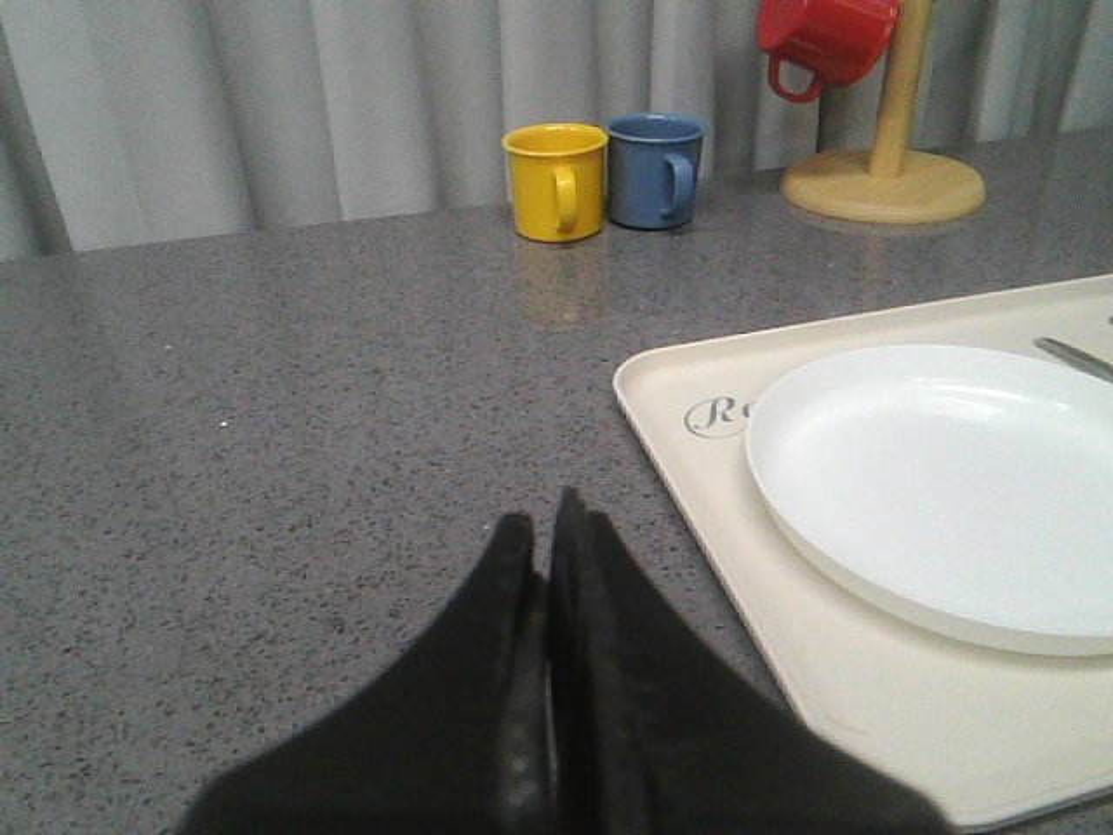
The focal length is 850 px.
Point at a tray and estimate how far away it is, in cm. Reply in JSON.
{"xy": [1002, 734], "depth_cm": 25.8}
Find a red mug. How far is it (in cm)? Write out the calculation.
Location: (837, 39)
Opposite edges: (766, 51), (884, 51)
Size in the image = 884 - 766 = 118 px
True size ~ 7.7 cm
Distance = focal length * true size / size in the image = 850 * 7.7 / 118 = 55.5 cm
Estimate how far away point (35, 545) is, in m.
0.355
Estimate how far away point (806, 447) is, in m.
0.382
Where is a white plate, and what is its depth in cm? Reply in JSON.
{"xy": [936, 477], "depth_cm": 36.1}
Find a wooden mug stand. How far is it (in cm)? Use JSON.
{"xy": [891, 183], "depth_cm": 65.8}
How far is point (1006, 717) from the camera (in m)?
0.263
